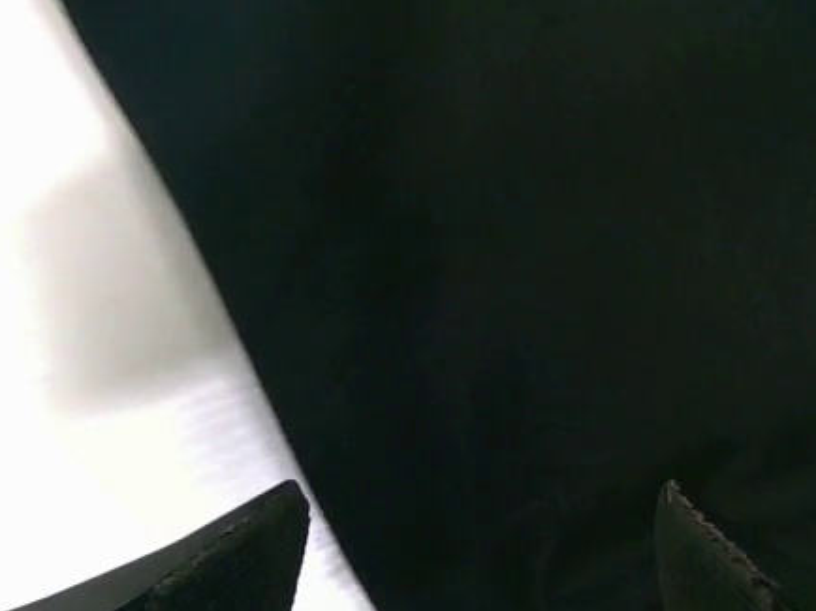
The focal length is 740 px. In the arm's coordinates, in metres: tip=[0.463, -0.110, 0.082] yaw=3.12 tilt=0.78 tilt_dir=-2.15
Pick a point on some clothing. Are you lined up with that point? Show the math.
Clothing: pixel (566, 234)
Going straight down, the gripper lands at: (379, 423)
Offset right in the image ≈ 0.058 m
Offset up in the image ≈ 0.051 m
Image right, in the arm's axes = (cos(yaw), sin(yaw)) = (cos(3.12), sin(3.12)) = (-1.000, 0.022)
Image up, in the arm's axes = (-sin(yaw), cos(yaw)) = (-0.022, -1.000)
Move = offset right × image right + offset up × image up = 0.058 × (-1.000, 0.022) + 0.051 × (-0.022, -1.000) = (-0.059, -0.050) m
Target = tip + move = (0.463, -0.110) + (-0.059, -0.050) = (0.404, -0.160) m
Length of the move = √((-0.059)² + (-0.050)²) = 0.077 m
Lined up (within 0.02 m)? 0.077 ≥ 0.02, so no
